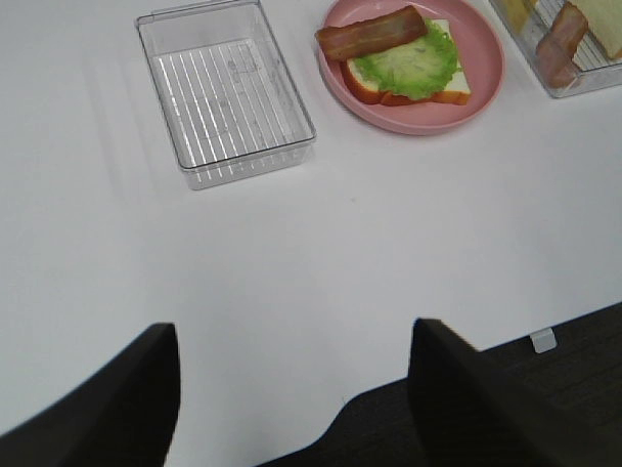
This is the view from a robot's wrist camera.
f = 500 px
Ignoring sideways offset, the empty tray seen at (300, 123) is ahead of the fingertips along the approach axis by 40.5 cm.
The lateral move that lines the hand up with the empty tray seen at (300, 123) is 1.3 cm to the right.
